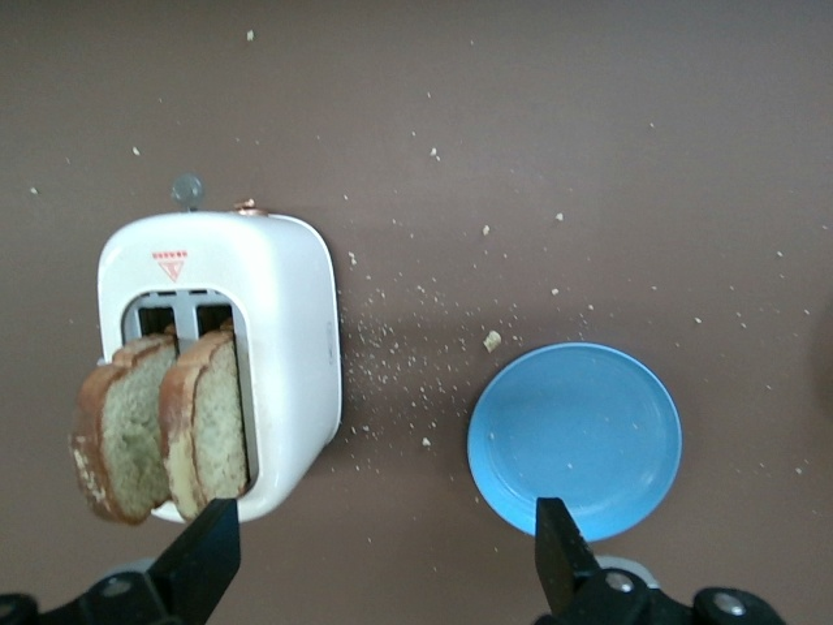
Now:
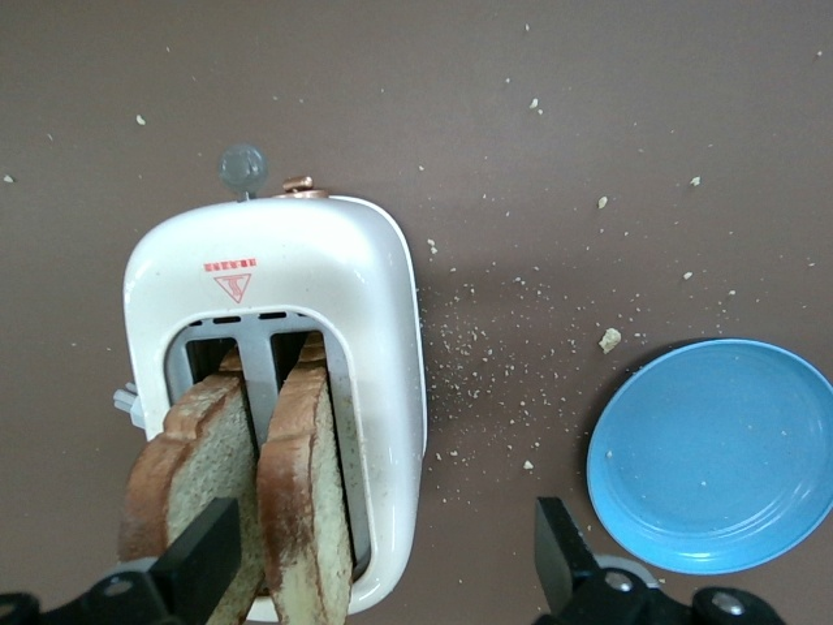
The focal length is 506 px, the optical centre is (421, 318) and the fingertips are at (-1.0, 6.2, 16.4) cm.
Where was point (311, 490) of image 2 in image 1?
[195, 397]
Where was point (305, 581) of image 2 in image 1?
[184, 453]
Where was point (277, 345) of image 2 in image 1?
[204, 315]
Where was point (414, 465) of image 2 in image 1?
[315, 422]
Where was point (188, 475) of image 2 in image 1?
[122, 388]
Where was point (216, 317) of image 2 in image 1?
[159, 291]
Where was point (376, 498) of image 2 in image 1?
[263, 428]
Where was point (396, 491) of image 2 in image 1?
[282, 427]
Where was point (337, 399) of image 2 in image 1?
[241, 355]
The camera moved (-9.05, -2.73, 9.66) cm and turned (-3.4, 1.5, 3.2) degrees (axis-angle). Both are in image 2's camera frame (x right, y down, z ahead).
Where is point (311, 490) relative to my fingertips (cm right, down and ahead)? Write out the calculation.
In image 1: (195, 397)
Lens distortion: small
Corrected for the turn = (195, 397) rotated by (3.4, -1.5, -3.2) degrees = (185, 380)
Shift in x = 185 - 311 = -126 px
Pixels from centre = 185 - 421 = -236 px
Depth = (focal length * move right - pixels from centre * move ahead) / shift = (506 * (-9.05) - (-236) * 9.66) / (-126) = (-4579.3 - (-2279.76)) / (-126) = -2299.54 / (-126) = 18.3 cm
Right of the camera = (x - centre x) * depth / focal length = (311 - 421) * 18.3 / 506 = -4.0 cm
Down from the camera = (y - centre y) * depth / focal length = (490 - 318) * 18.3 / 506 = 6.2 cm
Offset = (right, down, depth) - fingertips = (-4.0, 6.2, 18.3) - (-1.0, 6.2, 16.4) = (-3.0, 0.0, 1.9) cm
Between the fingers? no
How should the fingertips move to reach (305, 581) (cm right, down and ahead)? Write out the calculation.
In image 1: (184, 453)
Lens distortion: small
Corrected for the turn = (184, 453) rotated by (3.4, -1.5, -3.2) degrees = (178, 436)
Shift in y = 436 - 581 = -145 px
Pixels from centre = 436 - 318 = 118 px
Depth = (focal length * move down - pixels from centre * move ahead) / shift = (506 * (-2.73) - 118 * 9.66) / (-145) = (-1381.38 - 1139.88) / (-145) = -2521.26 / (-145) = 17.4 cm
Right of the camera = (x - centre x) * depth / focal length = (305 - 421) * 17.4 / 506 = -4.0 cm
Down from the camera = (y - centre y) * depth / focal length = (581 - 318) * 17.4 / 506 = 9.0 cm
Offset = (right, down, depth) - fingertips = (-4.0, 9.0, 17.4) - (-1.0, 6.2, 16.4) = (-3.0, 2.8, 1.0) cm
Between the fingers? no
